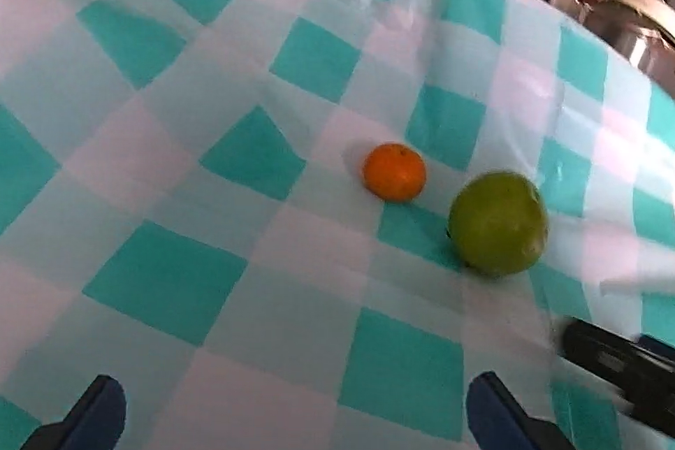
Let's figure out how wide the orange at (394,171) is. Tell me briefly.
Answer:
1.6 inches
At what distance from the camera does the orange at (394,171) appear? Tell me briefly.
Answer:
It's 10.0 inches away.
